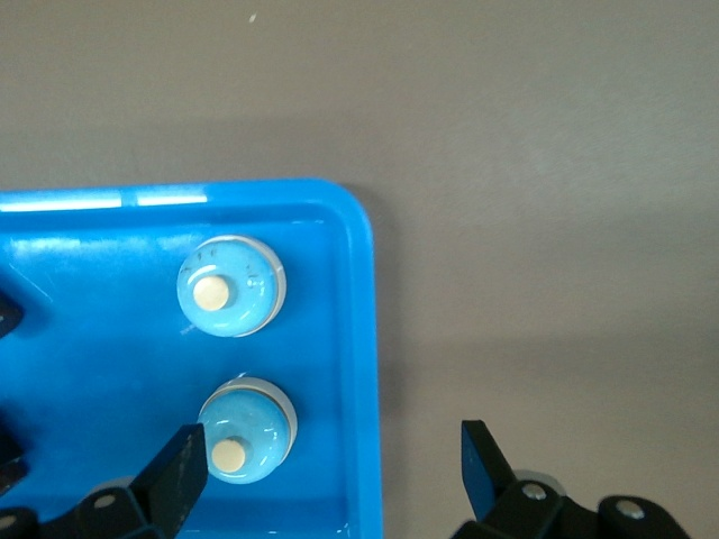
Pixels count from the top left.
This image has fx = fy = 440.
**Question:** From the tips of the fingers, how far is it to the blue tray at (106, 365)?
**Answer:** 209 mm

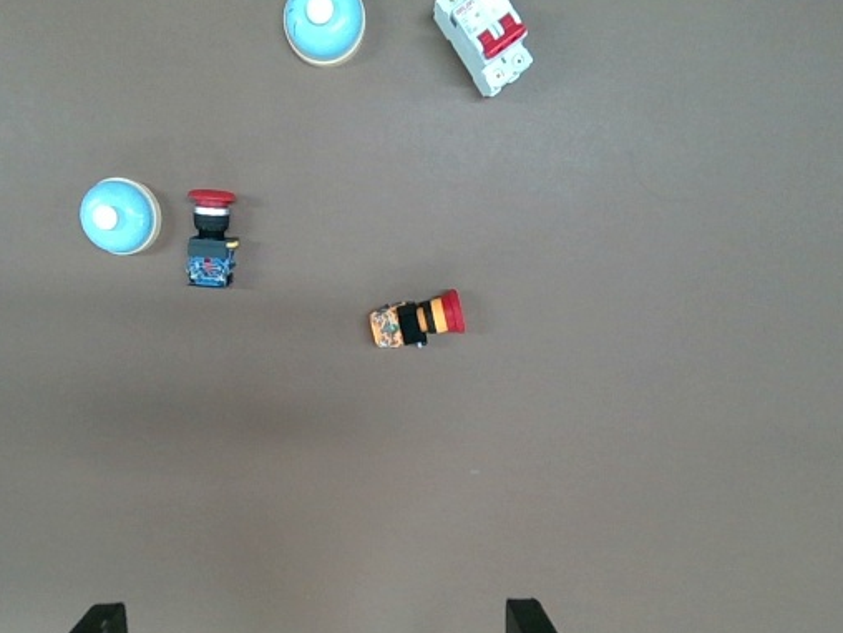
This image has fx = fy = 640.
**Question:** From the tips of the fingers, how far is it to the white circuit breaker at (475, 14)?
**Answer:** 428 mm

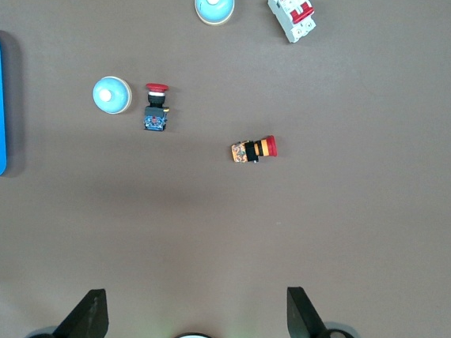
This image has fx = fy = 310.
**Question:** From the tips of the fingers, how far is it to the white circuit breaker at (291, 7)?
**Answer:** 428 mm

